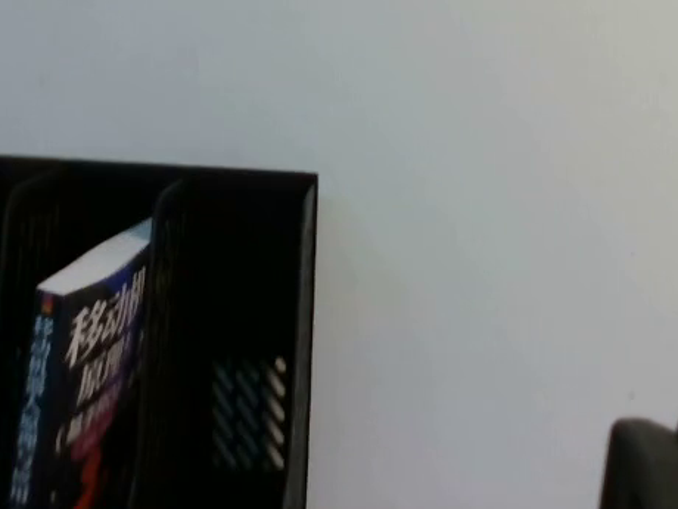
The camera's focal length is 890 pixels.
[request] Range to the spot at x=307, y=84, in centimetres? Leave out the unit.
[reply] 56.0
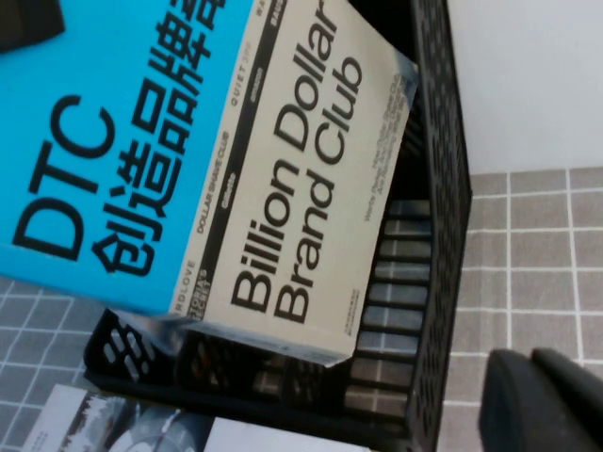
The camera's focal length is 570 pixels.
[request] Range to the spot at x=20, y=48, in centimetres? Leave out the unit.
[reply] 16.7
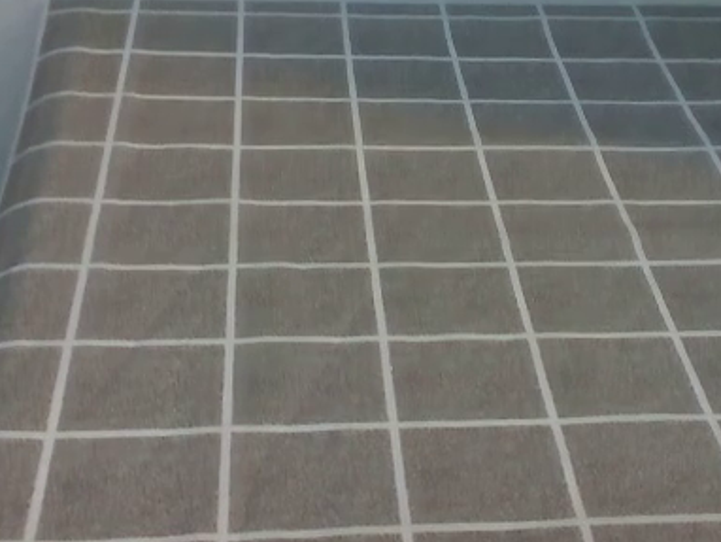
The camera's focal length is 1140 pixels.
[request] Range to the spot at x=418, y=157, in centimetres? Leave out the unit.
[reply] 44.5
